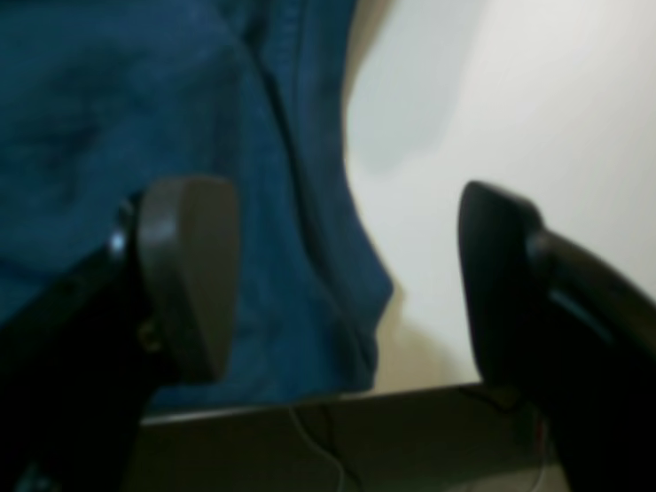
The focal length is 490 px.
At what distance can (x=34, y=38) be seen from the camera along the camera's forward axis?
0.15 m

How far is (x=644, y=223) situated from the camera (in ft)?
0.74

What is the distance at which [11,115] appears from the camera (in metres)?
0.15

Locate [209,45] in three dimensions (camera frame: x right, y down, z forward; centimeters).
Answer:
(-3.9, -6.6, 16.3)

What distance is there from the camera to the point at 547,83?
0.691 ft

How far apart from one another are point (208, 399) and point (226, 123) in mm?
95

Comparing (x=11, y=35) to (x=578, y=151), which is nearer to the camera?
(x=11, y=35)

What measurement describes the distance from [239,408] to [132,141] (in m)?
0.10

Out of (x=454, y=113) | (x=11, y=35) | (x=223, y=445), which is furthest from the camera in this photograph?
(x=223, y=445)

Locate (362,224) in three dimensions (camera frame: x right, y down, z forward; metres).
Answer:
(0.013, -0.008, 0.188)

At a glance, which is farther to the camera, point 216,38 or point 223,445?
point 223,445

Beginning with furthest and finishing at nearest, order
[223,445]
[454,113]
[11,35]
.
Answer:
[223,445] > [454,113] > [11,35]

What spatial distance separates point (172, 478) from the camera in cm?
90.3

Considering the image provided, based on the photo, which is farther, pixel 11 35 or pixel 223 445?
pixel 223 445

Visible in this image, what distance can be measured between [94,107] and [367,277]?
109 mm

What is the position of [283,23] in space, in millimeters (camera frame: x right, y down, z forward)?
(-16, -78, 172)

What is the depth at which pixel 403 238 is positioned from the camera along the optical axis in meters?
0.19

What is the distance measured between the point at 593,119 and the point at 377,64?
107 mm

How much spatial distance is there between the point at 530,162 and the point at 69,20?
181mm

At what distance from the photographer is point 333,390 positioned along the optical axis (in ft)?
0.58

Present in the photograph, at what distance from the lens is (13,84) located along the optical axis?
153mm

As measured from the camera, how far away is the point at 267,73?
17.1cm

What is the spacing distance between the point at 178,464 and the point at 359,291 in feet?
2.85
